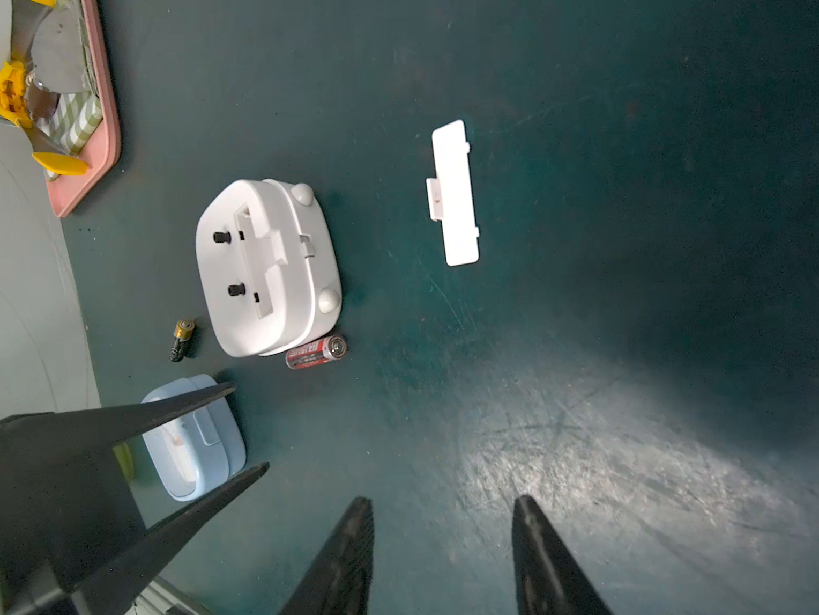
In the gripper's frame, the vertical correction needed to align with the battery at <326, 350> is 24 mm down.
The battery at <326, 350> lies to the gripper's left.
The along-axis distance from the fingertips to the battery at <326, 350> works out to 119 mm.
